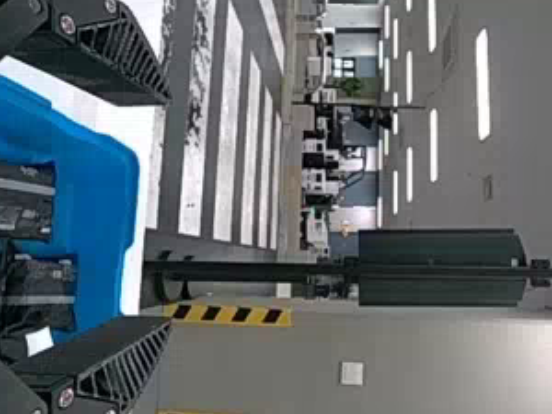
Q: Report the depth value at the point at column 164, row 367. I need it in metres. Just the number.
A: 2.50
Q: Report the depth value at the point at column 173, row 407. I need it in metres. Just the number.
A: 2.46
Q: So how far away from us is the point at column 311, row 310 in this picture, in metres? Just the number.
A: 2.52
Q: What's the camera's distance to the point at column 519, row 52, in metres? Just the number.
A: 3.48
